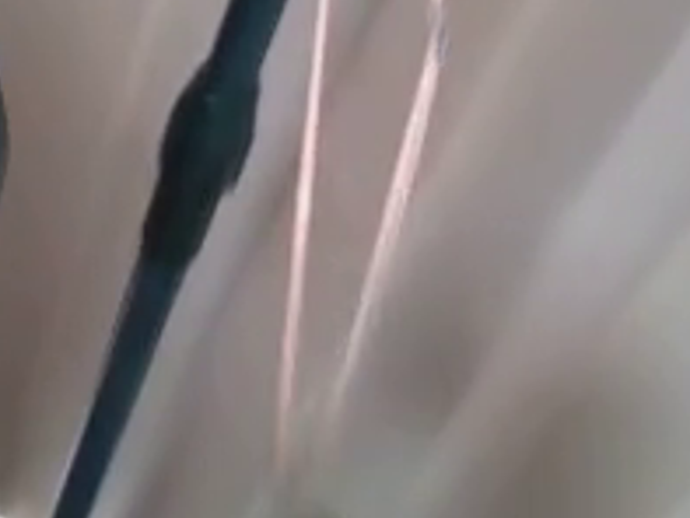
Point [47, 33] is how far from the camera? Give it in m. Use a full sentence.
From where the picture was taken, point [47, 33] is about 0.638 metres away.
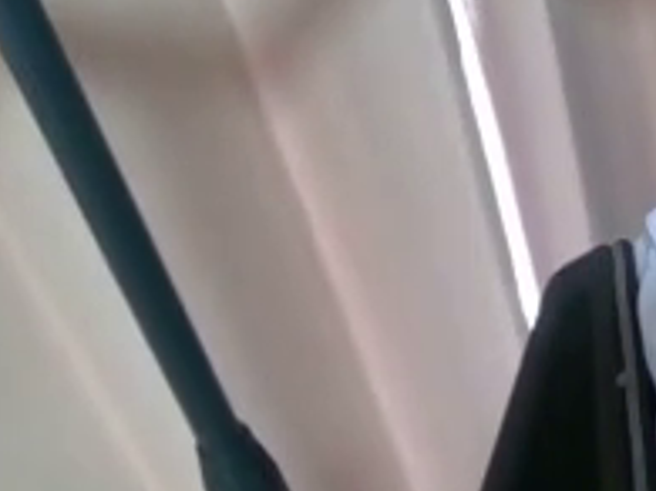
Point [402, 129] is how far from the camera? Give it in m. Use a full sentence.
From where the picture was taken, point [402, 129] is about 0.686 metres away.
